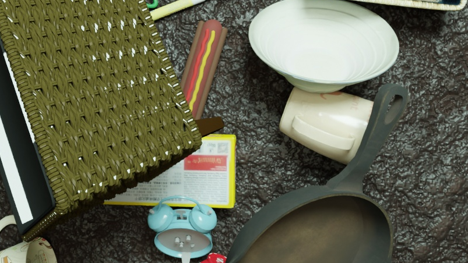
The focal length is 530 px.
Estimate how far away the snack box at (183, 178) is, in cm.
70.8
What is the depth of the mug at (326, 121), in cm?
65.4
